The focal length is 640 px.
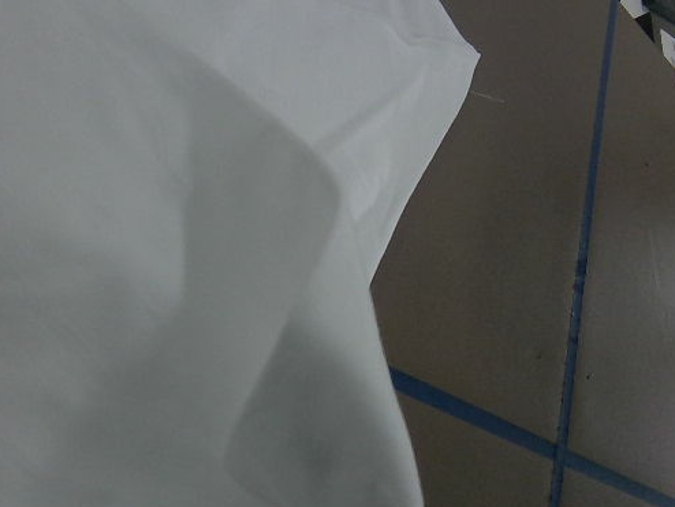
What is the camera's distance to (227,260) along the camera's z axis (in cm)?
26.6

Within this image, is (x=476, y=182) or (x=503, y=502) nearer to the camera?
(x=503, y=502)

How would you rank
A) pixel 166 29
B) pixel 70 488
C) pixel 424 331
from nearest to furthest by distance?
pixel 70 488, pixel 166 29, pixel 424 331

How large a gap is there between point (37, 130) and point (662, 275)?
1.562ft

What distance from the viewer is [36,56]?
0.774 feet

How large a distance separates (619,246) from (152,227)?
1.214ft

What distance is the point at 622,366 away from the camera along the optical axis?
0.45 m

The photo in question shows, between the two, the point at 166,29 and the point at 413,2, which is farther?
the point at 413,2

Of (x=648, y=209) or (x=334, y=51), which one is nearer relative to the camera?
(x=334, y=51)

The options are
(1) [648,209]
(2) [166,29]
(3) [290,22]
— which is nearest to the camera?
(2) [166,29]

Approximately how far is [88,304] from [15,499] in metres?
0.07

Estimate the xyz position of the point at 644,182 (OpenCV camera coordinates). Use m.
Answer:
(0.259, -0.060, 0.524)

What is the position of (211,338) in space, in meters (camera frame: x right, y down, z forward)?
(-0.050, 0.033, 0.254)

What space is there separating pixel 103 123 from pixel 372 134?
0.457 ft

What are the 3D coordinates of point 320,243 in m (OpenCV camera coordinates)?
(-0.008, -0.004, 0.287)

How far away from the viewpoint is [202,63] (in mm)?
279

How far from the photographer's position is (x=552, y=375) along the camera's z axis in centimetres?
40.1

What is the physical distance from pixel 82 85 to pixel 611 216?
1.275ft

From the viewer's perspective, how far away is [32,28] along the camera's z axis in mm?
237

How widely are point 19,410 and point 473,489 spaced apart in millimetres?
230

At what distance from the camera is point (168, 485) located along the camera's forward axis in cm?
23.8

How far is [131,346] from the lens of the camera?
0.785ft

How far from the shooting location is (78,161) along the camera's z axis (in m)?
0.24
